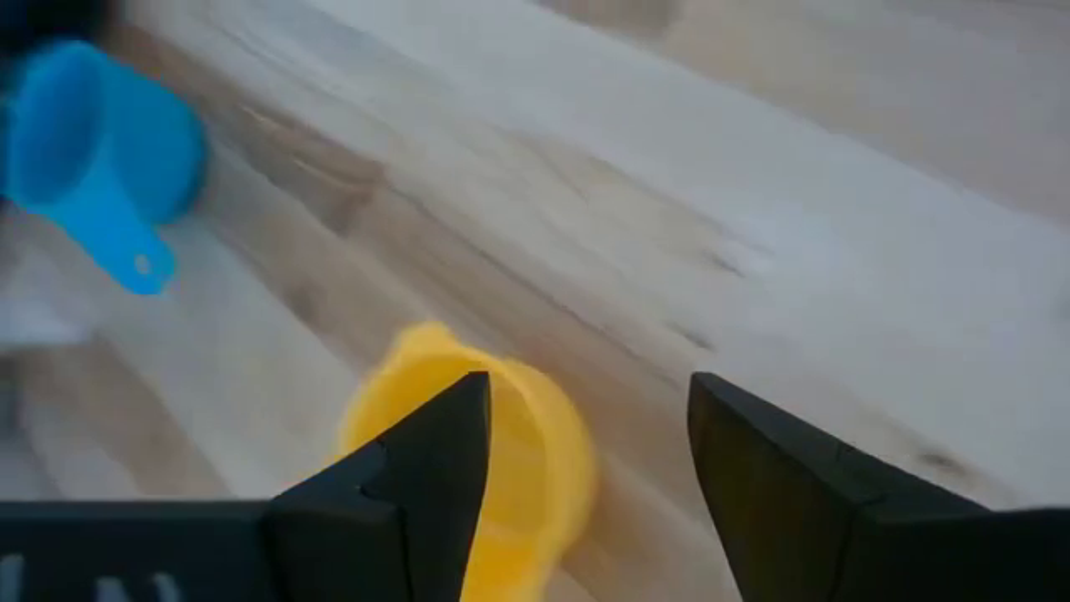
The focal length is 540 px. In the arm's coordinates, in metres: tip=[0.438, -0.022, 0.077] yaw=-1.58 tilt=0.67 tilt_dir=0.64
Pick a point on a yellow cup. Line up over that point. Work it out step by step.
Yellow cup: at (522, 524)
Where the gripper would land: (675, 394)
Offset right in the picture ~ -0.055 m
Offset up in the picture ~ -0.047 m
Picture right, in the arm's axes = (cos(yaw), sin(yaw)) = (cos(-1.58), sin(-1.58)) = (-0.009, -1.000)
Picture up, in the arm's axes = (-sin(yaw), cos(yaw)) = (1.000, -0.009)
Move = offset right * picture right + offset up * picture up = -0.055 * (-0.009, -1.000) + (-0.047) * (1.000, -0.009) = (-0.047, 0.055) m
Target = tip + move = (0.438, -0.022) + (-0.047, 0.055) = (0.391, 0.033) m
Distance to move = sqrt((-0.047)**2 + 0.055**2) = 0.072 m
Lined up before the move (within 0.02 m)? 0.072 >= 0.02, so no
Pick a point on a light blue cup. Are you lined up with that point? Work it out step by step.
Light blue cup: at (106, 134)
Where the gripper would land: (675, 394)
Offset right in the picture ~ -0.249 m
Offset up in the picture ~ 0.120 m
Picture right, in the arm's axes = (cos(yaw), sin(yaw)) = (cos(-1.58), sin(-1.58)) = (-0.009, -1.000)
Picture up, in the arm's axes = (-sin(yaw), cos(yaw)) = (1.000, -0.009)
Move = offset right * picture right + offset up * picture up = -0.249 * (-0.009, -1.000) + 0.120 * (1.000, -0.009) = (0.122, 0.248) m
Target = tip + move = (0.438, -0.022) + (0.122, 0.248) = (0.560, 0.226) m
Distance to move = sqrt(0.122**2 + 0.248**2) = 0.276 m
Lined up (within 0.02 m)? 0.276 >= 0.02, so no
